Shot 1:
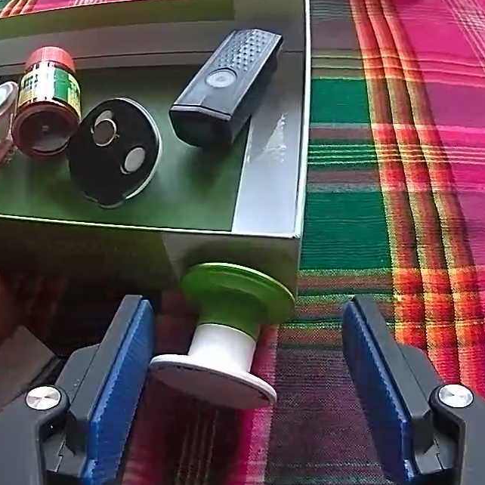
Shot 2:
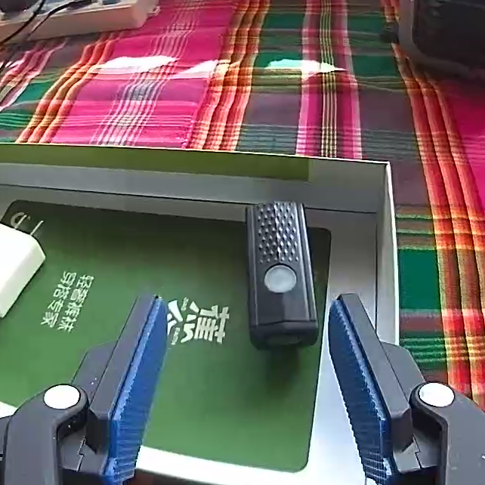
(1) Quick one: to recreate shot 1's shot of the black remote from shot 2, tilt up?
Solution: no
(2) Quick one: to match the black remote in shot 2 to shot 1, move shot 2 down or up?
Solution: up
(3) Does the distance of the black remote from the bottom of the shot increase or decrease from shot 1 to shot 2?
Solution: decrease
